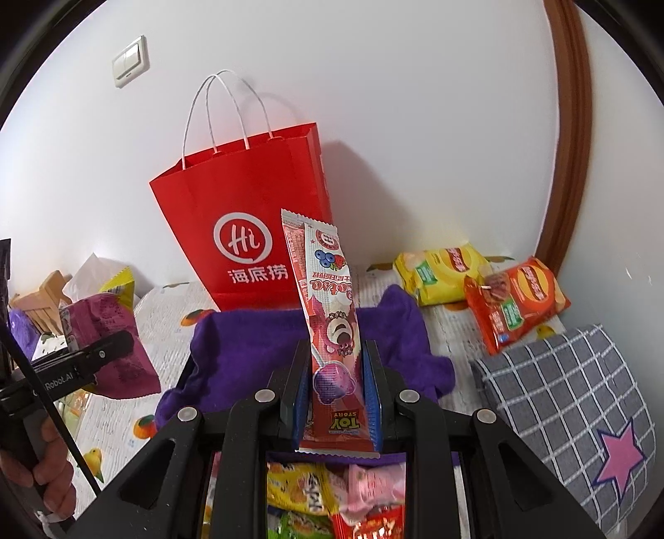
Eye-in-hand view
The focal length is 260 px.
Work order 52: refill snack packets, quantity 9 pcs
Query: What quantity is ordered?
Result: 9 pcs
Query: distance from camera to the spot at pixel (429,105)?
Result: 0.308m
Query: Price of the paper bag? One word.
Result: Unknown
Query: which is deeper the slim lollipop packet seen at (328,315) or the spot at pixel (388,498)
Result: The spot at pixel (388,498)
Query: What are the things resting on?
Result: A white patterned tablecloth
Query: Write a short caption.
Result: A black gripper holds a slim snack packet upright in front of a red paper bag.
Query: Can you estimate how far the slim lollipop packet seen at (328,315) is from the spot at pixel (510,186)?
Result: 0.481m
